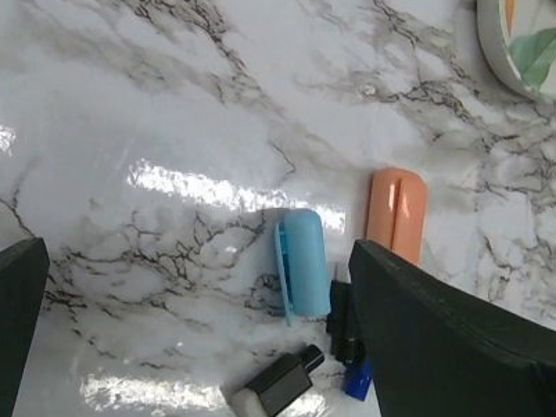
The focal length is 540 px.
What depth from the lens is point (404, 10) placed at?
25.8 cm

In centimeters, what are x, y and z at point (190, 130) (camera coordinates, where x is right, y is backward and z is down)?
(-3.3, -20.4, -3.0)

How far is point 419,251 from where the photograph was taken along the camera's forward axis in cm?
24.1

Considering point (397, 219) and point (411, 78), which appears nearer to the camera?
point (397, 219)

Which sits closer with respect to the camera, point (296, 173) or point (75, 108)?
point (75, 108)

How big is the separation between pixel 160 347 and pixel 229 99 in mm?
98

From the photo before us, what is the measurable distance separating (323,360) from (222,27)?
14.0cm

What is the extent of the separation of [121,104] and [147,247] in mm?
53

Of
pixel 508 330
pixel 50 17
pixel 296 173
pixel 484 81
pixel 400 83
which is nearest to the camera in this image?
pixel 508 330

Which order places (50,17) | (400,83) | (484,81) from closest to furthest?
(50,17), (400,83), (484,81)

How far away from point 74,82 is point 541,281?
261 mm

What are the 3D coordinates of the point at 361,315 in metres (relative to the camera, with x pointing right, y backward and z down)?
(0.022, -0.148, 0.028)

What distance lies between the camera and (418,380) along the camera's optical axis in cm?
10.6

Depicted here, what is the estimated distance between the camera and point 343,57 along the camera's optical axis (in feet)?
0.79

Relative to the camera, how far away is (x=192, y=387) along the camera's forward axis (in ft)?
0.67

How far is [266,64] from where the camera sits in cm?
22.1

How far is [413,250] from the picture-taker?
239 millimetres

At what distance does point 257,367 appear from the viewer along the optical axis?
0.22 m

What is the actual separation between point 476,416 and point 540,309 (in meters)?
0.25

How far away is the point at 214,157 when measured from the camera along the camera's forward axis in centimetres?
20.9

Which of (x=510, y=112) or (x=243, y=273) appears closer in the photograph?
(x=243, y=273)

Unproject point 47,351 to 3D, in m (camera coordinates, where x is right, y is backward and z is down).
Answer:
(-0.078, -0.178, 0.049)
